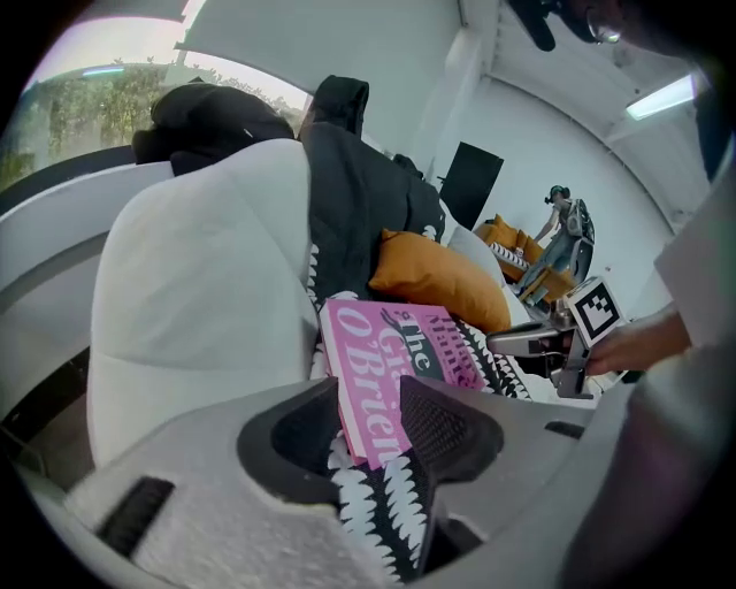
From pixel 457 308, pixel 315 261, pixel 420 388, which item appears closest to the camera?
pixel 420 388

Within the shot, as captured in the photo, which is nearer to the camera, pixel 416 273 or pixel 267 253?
pixel 267 253

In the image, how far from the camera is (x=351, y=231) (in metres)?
0.306

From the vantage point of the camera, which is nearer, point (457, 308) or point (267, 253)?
point (267, 253)

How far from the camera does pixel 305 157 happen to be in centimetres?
24.1

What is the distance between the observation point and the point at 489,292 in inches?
12.97

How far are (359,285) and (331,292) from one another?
5.3cm

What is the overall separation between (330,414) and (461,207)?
180.4 cm

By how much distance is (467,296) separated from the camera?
1.048 feet

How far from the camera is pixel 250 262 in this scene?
0.502 ft

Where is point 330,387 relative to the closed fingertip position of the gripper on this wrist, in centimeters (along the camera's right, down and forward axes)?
(-2.7, -0.4, -2.5)

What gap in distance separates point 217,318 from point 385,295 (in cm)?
25.8

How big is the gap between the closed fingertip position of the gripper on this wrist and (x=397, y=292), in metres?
0.217

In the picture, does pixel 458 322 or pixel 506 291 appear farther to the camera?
pixel 506 291

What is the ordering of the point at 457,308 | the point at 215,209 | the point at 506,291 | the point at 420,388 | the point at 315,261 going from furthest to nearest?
the point at 506,291 → the point at 457,308 → the point at 315,261 → the point at 215,209 → the point at 420,388

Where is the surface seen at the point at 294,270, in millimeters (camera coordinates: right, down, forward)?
(-103, -33, 236)

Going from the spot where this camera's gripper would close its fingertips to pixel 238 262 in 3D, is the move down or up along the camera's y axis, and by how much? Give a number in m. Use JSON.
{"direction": "up", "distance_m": 0.083}

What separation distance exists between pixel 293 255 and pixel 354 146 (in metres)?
0.257

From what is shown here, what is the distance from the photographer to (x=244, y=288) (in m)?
0.139

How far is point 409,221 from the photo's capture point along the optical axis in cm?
45.6

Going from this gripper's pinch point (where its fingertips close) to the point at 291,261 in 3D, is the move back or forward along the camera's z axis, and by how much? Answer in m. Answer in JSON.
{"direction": "forward", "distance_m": 0.122}

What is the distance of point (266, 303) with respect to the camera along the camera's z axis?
0.501 ft

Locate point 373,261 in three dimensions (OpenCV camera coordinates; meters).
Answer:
(0.012, -0.065, 0.343)

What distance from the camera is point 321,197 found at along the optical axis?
0.854 feet

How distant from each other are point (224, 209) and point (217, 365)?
0.155 meters

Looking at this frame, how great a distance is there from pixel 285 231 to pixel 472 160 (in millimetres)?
1783

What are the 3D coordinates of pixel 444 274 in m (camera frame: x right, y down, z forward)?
(0.144, -0.037, 0.308)
